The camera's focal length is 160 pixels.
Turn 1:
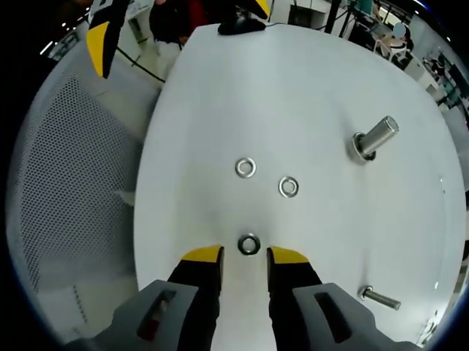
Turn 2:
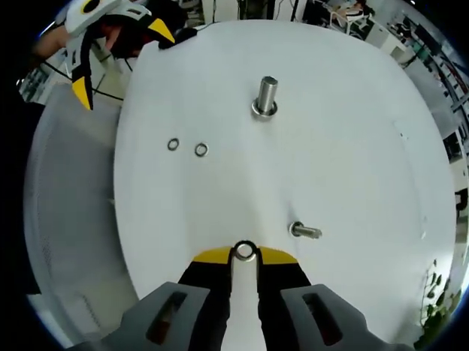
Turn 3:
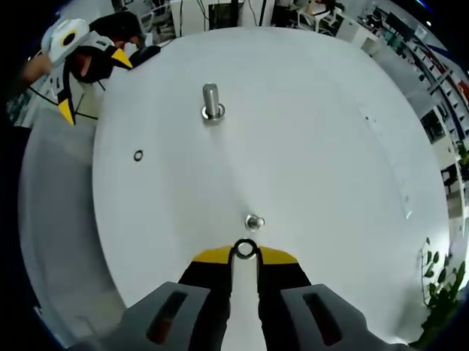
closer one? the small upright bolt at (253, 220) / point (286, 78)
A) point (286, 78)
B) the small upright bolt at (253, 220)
B) the small upright bolt at (253, 220)
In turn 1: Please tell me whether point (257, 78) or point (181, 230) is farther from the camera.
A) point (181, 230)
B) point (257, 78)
B) point (257, 78)
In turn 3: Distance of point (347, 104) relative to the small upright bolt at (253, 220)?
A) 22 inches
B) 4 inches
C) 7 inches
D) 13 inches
D) 13 inches
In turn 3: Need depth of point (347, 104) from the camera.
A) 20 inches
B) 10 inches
B) 10 inches
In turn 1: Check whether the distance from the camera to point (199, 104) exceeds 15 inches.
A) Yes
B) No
B) No
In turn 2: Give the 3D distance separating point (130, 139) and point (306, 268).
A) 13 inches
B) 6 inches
A) 13 inches
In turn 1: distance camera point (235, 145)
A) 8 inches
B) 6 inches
B) 6 inches
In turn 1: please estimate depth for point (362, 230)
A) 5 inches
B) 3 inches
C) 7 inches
A) 5 inches
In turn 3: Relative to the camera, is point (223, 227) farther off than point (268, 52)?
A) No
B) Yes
A) No
